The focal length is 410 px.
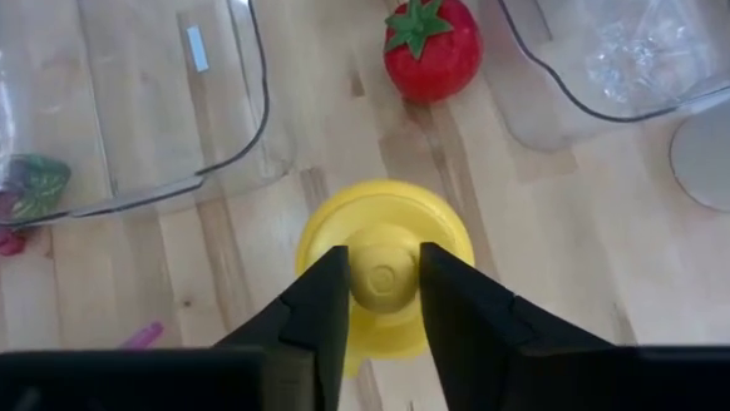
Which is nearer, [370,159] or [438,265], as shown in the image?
[438,265]

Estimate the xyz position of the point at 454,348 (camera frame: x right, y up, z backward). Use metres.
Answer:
(0.017, -0.028, -0.081)

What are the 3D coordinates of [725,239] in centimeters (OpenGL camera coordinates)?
(24.3, -2.3, -28.0)

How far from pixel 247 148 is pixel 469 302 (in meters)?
0.26

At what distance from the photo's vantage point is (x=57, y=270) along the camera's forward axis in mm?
306

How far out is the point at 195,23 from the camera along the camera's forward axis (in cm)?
32.1

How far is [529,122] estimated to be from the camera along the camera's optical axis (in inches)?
11.68

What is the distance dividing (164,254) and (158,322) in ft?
0.16

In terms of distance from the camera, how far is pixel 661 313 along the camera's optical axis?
27.8 cm

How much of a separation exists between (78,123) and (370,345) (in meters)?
0.32

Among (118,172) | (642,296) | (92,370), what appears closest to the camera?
(92,370)

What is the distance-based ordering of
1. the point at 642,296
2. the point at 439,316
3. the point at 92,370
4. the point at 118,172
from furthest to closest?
the point at 118,172 > the point at 642,296 > the point at 439,316 > the point at 92,370

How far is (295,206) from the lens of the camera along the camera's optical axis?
30.0cm

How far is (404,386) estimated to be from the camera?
28.2 cm

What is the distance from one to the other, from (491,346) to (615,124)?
28.9 centimetres

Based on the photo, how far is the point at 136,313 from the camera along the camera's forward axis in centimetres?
29.9

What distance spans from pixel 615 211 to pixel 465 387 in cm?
26.3

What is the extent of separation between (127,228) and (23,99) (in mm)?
144

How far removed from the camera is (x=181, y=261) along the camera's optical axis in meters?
0.30

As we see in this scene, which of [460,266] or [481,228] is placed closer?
[460,266]

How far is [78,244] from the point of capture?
1.006ft

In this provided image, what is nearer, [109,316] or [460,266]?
[460,266]

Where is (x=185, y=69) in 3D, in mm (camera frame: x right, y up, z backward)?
(-143, 108, -317)
